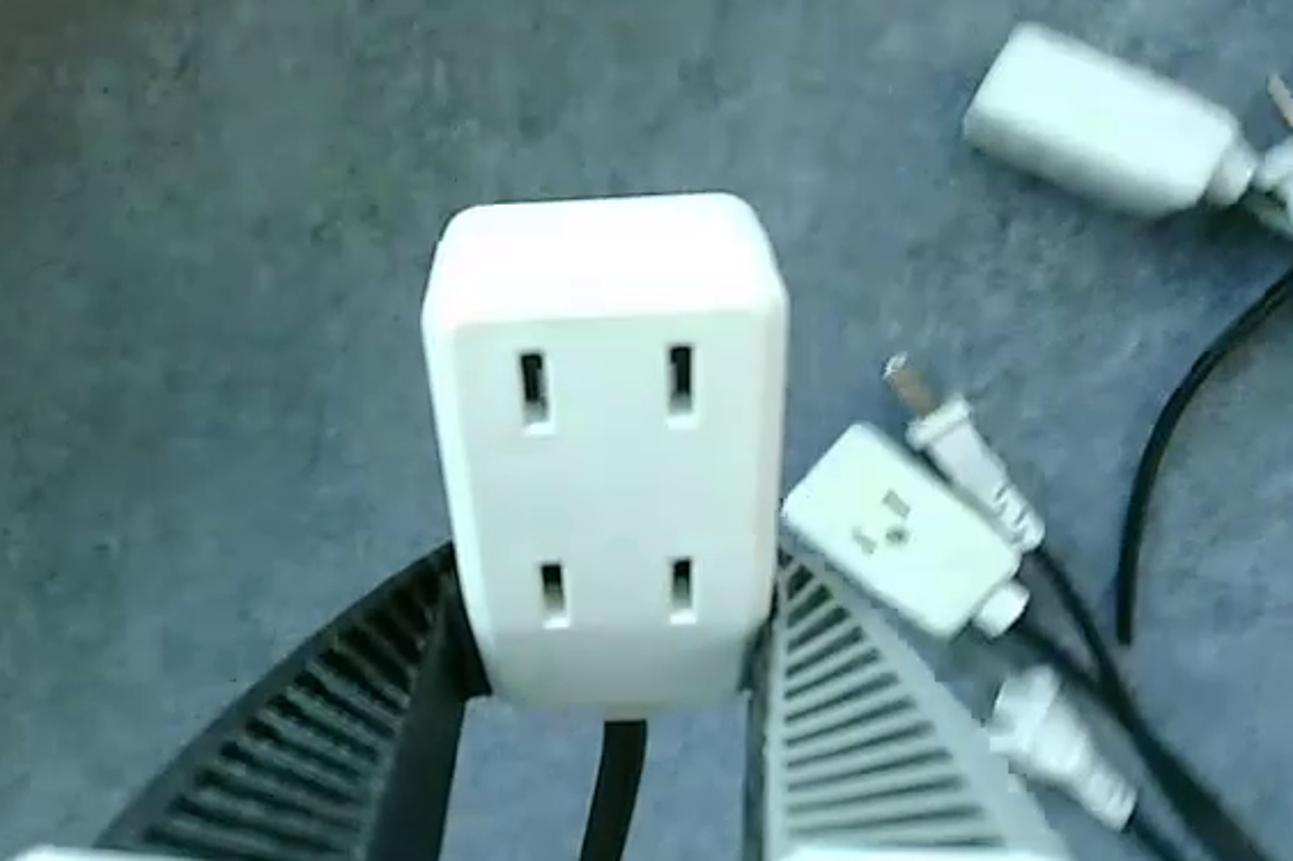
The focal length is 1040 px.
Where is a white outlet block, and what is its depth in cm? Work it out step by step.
Location: (609, 425)
Opposite edges: (444, 465), (779, 447)
Span in the image = √((779 - 444)² + (465 - 447)²) = 335 px
Real span ≈ 3.4 cm
Depth = focal length × real span / span in the image = 1040 × 3.4 / 335 = 10.6 cm
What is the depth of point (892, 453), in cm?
24.7
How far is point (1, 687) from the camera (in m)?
0.348
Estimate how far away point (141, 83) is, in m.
0.300
